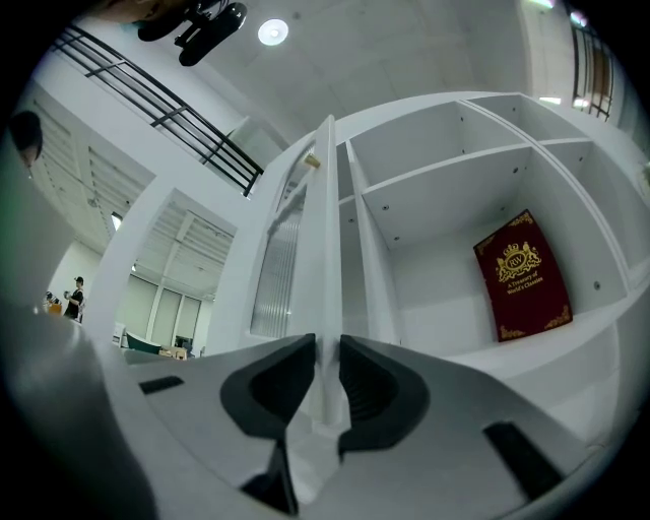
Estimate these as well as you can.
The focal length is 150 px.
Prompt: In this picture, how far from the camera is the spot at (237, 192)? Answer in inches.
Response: 65.9 in.

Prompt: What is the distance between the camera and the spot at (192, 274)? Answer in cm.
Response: 326.8 cm.

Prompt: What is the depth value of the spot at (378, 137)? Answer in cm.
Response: 43.4 cm.

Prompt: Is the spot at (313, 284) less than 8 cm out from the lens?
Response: No.

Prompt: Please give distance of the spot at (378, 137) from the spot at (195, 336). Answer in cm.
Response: 753.5 cm.

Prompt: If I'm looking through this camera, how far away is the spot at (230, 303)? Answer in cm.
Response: 95.1 cm.

